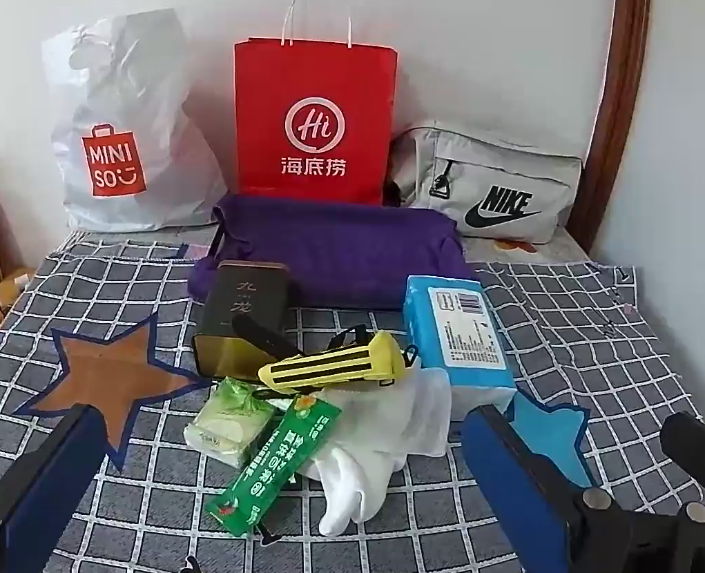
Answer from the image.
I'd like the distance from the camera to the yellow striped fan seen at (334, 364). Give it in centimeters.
31.0cm
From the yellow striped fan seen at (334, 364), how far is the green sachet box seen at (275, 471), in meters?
0.093m
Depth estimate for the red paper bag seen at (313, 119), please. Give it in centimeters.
57.1cm
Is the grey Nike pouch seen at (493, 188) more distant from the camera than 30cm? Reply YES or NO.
YES
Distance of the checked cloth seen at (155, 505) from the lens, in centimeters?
27.5cm
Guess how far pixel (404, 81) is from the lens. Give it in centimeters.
66.9cm
